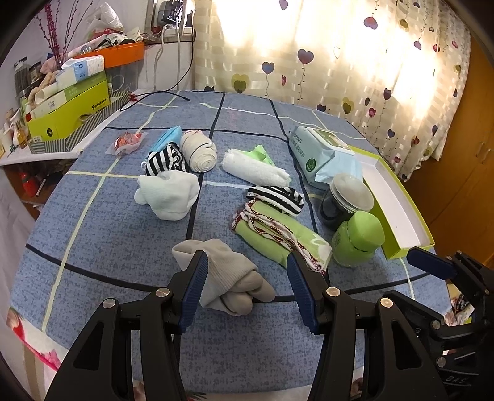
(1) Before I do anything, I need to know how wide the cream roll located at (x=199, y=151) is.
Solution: roughly 4.8 cm
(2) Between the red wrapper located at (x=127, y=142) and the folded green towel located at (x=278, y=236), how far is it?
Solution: roughly 29.5 cm
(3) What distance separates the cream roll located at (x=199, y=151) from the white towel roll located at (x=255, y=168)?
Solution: roughly 8.3 cm
